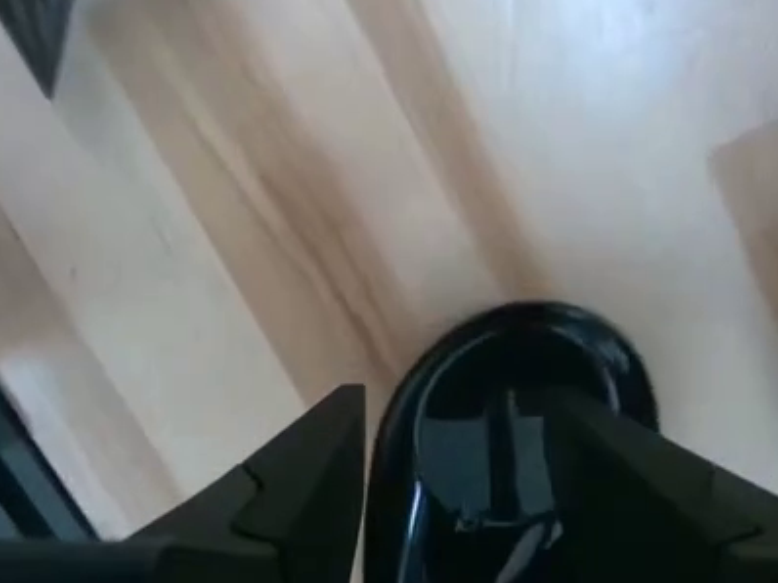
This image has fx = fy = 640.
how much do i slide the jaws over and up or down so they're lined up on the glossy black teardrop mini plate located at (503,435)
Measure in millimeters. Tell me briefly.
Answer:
Move 9 millimeters to the right and 9 millimeters down.
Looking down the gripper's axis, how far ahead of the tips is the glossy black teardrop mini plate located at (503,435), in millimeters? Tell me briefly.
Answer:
About 6 millimeters along the axis.
